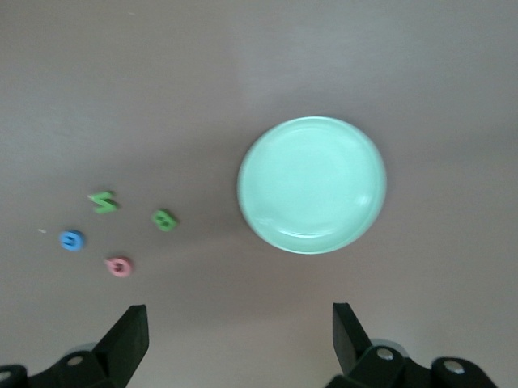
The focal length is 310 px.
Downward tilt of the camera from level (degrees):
73
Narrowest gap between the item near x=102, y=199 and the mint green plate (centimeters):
18.8
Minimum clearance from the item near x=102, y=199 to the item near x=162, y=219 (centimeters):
5.5
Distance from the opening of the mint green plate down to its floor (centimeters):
2.3
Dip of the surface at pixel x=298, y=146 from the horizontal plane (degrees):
3
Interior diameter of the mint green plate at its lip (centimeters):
19.0
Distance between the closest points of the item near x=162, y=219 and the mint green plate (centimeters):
10.5
